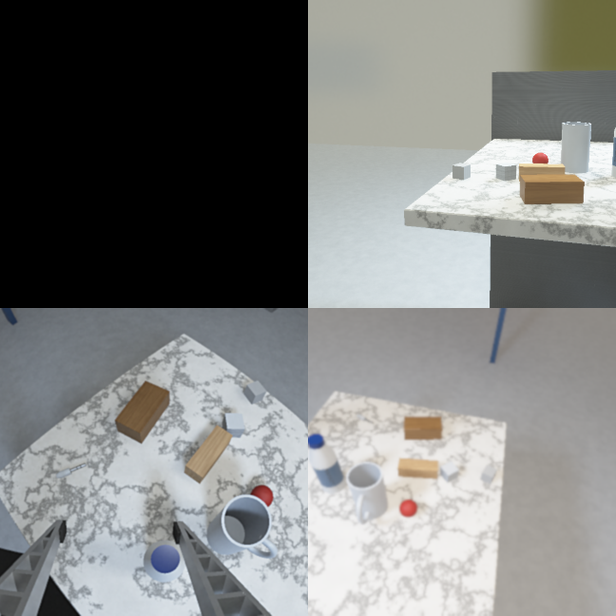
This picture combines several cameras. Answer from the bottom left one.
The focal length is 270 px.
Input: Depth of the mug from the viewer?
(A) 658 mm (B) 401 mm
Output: B
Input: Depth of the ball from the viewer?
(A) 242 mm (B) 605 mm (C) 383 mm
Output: C
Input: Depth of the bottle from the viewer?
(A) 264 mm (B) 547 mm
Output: A
